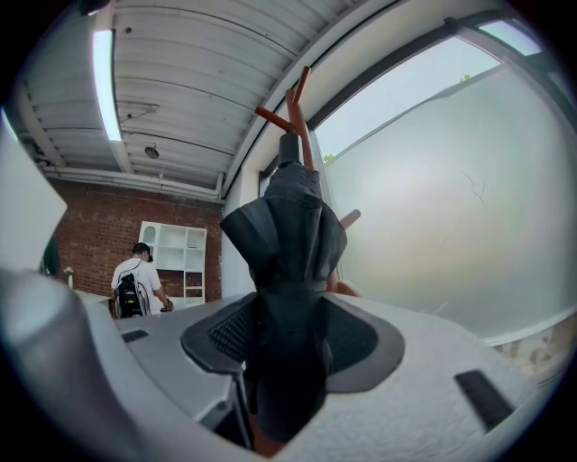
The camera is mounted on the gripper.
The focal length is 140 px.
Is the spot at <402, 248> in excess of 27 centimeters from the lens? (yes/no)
yes
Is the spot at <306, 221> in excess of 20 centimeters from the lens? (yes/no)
no
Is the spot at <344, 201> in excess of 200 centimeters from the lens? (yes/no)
no
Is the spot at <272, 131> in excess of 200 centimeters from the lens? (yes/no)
no
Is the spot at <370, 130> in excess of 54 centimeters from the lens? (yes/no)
yes
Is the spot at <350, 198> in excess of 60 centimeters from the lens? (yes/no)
yes
